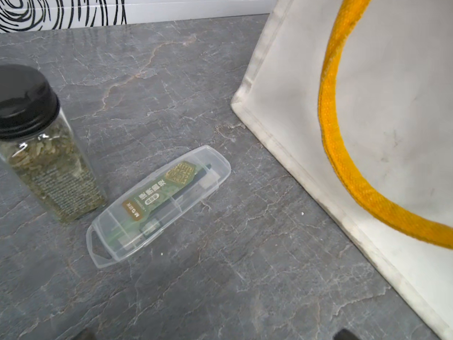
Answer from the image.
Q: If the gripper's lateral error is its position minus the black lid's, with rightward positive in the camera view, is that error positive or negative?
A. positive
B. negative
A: A.
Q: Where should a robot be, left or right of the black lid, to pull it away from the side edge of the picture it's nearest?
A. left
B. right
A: B.
